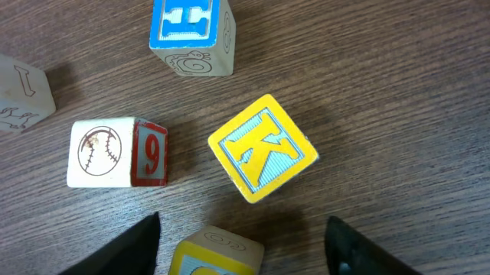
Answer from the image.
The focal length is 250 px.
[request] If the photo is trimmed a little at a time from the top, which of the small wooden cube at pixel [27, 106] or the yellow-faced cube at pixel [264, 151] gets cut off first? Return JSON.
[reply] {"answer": "the small wooden cube"}
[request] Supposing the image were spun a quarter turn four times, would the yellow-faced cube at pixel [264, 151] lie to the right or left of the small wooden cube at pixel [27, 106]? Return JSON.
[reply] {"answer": "right"}
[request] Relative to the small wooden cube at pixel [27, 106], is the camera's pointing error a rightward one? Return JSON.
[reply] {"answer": "yes"}
